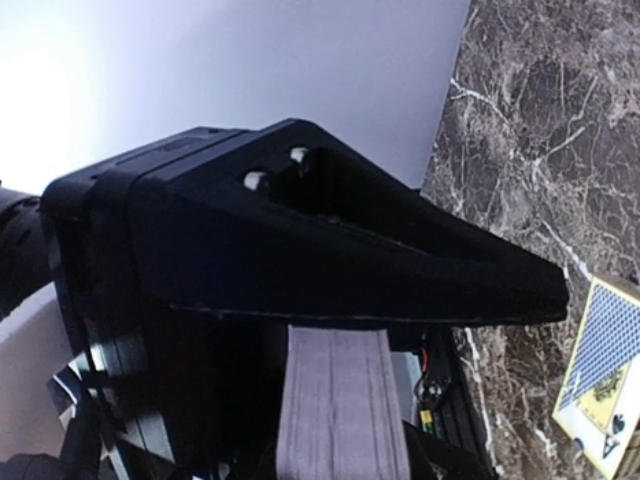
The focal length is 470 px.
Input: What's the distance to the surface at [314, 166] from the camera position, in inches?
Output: Approximately 4.5 in
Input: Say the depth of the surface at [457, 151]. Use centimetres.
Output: Approximately 48.3 cm
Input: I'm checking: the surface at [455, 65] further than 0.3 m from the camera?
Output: Yes
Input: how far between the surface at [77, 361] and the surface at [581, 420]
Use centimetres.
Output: Approximately 24.0 cm
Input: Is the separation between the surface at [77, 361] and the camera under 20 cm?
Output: Yes
